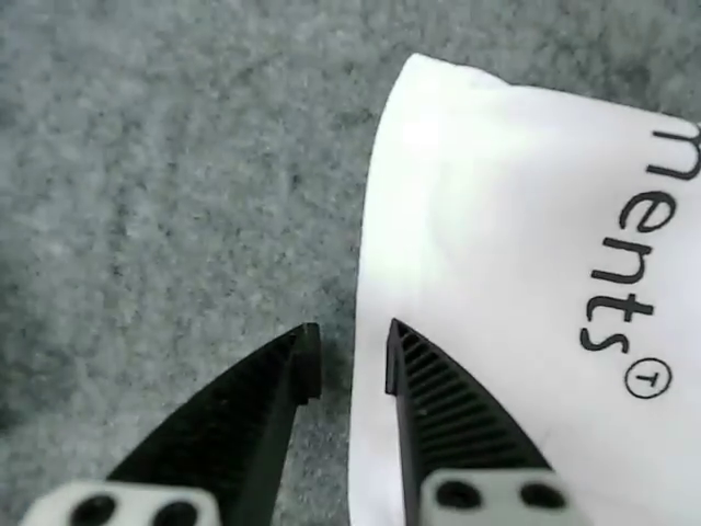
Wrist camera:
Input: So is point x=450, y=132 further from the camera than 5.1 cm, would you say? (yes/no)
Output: Yes
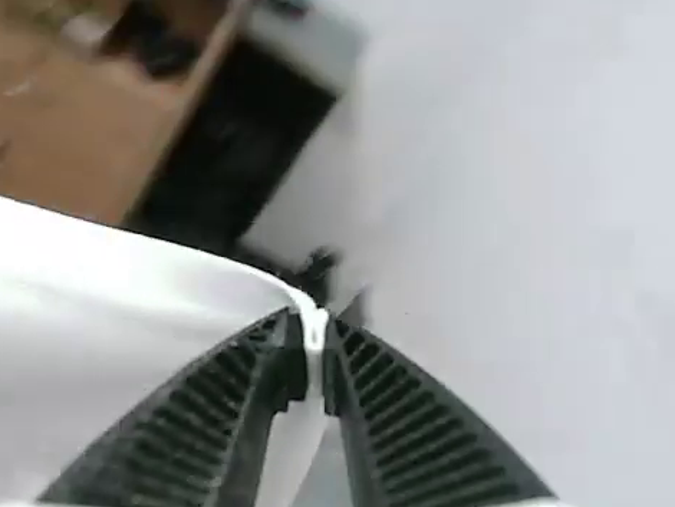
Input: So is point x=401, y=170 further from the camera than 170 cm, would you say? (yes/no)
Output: No
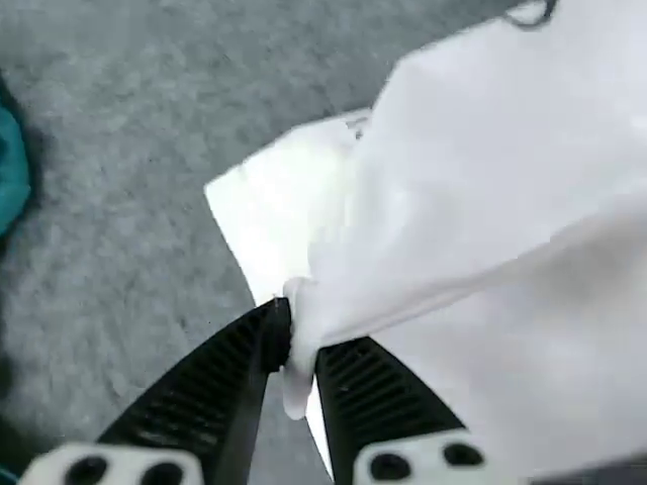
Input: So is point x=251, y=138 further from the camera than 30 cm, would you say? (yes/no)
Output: No
